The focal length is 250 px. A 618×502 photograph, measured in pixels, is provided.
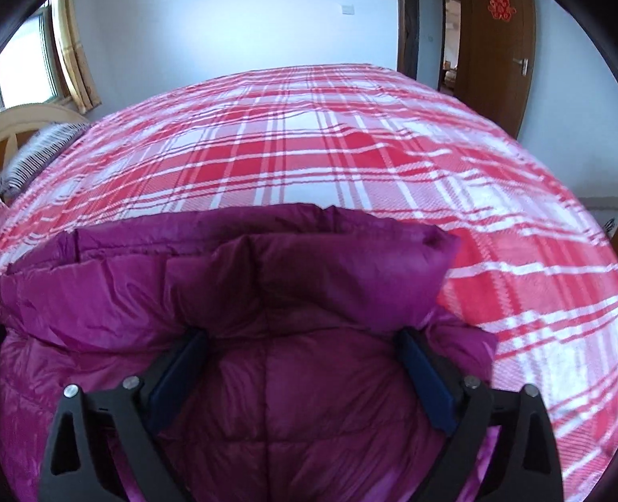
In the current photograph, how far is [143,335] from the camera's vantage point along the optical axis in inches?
3.99

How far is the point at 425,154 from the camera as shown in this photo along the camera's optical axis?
0.236 m

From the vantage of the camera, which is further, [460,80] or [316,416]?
[460,80]

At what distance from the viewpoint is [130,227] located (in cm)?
13.0

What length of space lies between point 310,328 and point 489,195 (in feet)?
0.695

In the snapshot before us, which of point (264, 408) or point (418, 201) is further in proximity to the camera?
point (418, 201)

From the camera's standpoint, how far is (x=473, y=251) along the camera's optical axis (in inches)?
5.66

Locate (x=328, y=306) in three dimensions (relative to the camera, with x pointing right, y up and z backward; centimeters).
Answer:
(0.9, -2.5, -10.9)

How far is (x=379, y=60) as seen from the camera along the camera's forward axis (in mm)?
1348

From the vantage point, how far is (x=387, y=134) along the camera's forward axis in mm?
272

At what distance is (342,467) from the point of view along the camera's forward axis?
6.6 cm

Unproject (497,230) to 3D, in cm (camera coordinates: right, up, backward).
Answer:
(15.4, 1.9, -15.5)

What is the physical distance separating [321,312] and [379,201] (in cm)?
11.6

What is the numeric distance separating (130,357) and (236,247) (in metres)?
0.089

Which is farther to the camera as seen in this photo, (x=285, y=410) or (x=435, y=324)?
(x=435, y=324)

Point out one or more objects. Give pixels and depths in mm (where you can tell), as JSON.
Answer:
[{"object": "curtained window", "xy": [31, 66]}, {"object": "cream curved wooden headboard", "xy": [23, 118]}, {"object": "striped grey pillow", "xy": [39, 159]}, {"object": "brown wooden door", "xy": [503, 50]}, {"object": "red-and-white plaid bedspread", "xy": [307, 142], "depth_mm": 262}]

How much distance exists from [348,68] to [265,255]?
963 mm

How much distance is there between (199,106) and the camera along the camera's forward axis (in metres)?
0.454
